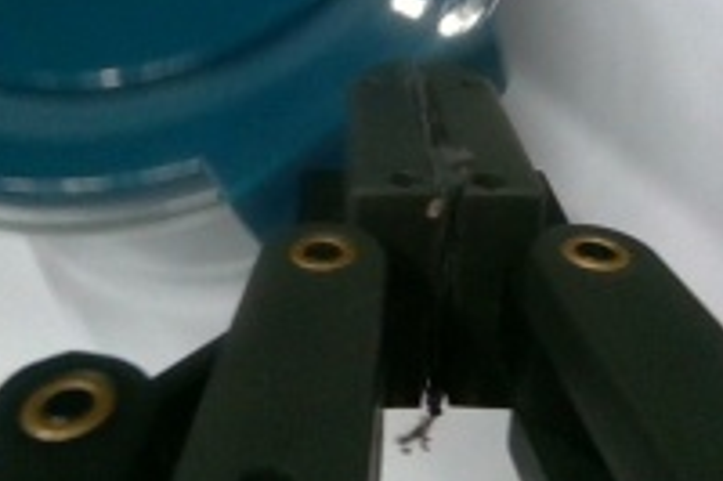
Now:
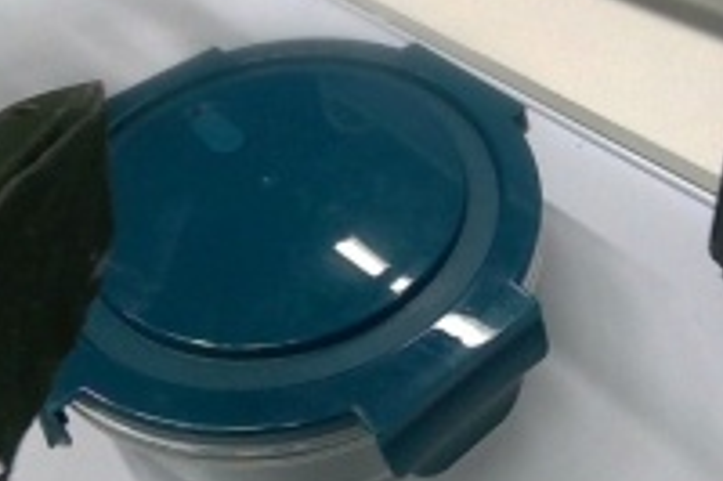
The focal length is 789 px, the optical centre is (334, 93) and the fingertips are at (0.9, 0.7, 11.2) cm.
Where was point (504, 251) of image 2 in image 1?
out of view
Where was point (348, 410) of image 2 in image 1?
[195, 164]
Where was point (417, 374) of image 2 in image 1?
[291, 111]
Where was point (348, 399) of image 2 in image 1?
[198, 148]
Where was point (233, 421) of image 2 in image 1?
[56, 176]
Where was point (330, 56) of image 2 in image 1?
out of view
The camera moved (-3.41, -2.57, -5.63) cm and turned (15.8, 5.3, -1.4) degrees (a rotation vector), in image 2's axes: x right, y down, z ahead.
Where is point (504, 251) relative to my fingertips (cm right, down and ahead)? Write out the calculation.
In image 1: out of view, so can't triangulate
Depth ≈ 19.3 cm
Right of the camera = (x - centre x) · depth / focal length = (504 - 334) · 19.3 / 789 = 4.2 cm
Down from the camera = (y - centre y) · depth / focal length = (251 - 93) · 19.3 / 789 = 3.9 cm
Offset = (right, down, depth) - fingertips = (4.2, 3.9, 19.3) - (0.9, 0.7, 11.2) = (3.3, 3.2, 8.1) cm
Is that point where the fingertips would close? no
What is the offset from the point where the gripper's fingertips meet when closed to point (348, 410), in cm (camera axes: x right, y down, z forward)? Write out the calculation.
In image 1: (195, 164)
Lens distortion: small
Corrected for the turn = (195, 164) rotated by (-15.8, -5.3, 1.4) degrees = (101, 395)
Parallax in x = 101 - 348 = -247 px
Pixels from centre = 101 - 334 = -233 px
Depth = (focal length · move right - pixels from centre · move ahead) / parallax = (789 · (-3.41) - (-233) · (-5.63)) / (-247) = (-2690.49 - 1311.79) / (-247) = -4002.28 / (-247) = 16.2 cm
Right of the camera = (x - centre x) · depth / focal length = (348 - 334) · 16.2 / 789 = 0.3 cm
Down from the camera = (y - centre y) · depth / focal length = (410 - 93) · 16.2 / 789 = 6.5 cm
Offset = (right, down, depth) - fingertips = (0.3, 6.5, 16.2) - (0.9, 0.7, 11.2) = (-0.6, 5.8, 5.0) cm
Is that point where the fingertips would close? no
